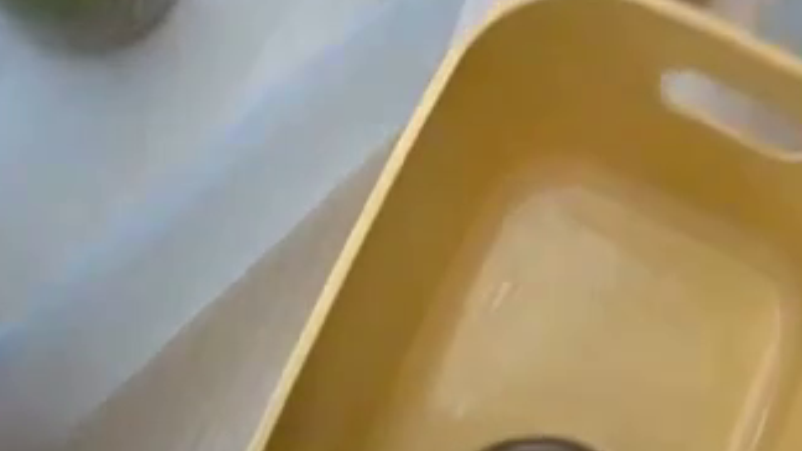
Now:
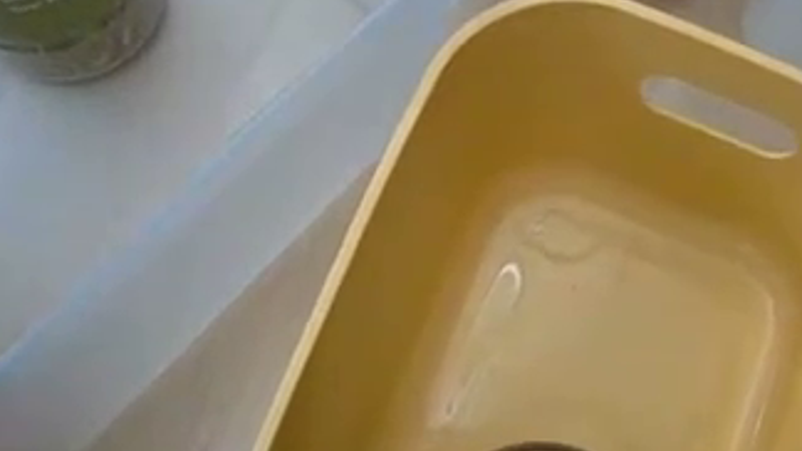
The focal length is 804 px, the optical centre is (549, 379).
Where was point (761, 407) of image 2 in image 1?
[765, 409]
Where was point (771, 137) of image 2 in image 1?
[788, 137]
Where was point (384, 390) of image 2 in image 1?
[388, 376]
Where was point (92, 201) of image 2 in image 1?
[98, 173]
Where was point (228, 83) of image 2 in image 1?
[241, 59]
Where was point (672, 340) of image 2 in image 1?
[678, 338]
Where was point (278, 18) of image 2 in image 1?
out of view
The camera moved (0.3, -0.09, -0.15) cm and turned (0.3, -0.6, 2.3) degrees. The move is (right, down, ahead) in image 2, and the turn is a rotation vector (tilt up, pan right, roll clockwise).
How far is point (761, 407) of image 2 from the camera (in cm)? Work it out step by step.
In image 1: (765, 409)
Lens distortion: small
Without the rotation = (765, 409) rotated by (-0.3, 0.6, -2.3) degrees = (775, 404)
Parallax in x = 775 − 761 = 14 px
Pixels from centre = 775 − 549 = 226 px
Depth = (focal length × move right − pixels from centre × move ahead) / parallax = (804 × 0.3 − 226 × (-0.15)) / 14 = (241.2 − (-33.9)) / 14 = 275.1 / 14 = 19.7 cm
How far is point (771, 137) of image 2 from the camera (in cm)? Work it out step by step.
In image 1: (788, 137)
Lens distortion: small
Without the rotation = (788, 137) rotated by (-0.3, 0.6, -2.3) degrees = (787, 131)
Parallax in x = 787 − 771 = 16 px
Pixels from centre = 787 − 549 = 238 px
Depth = (focal length × move right − pixels from centre × move ahead) / parallax = (804 × 0.3 − 238 × (-0.15)) / 16 = (241.2 − (-35.7)) / 16 = 276.9 / 16 = 17.3 cm
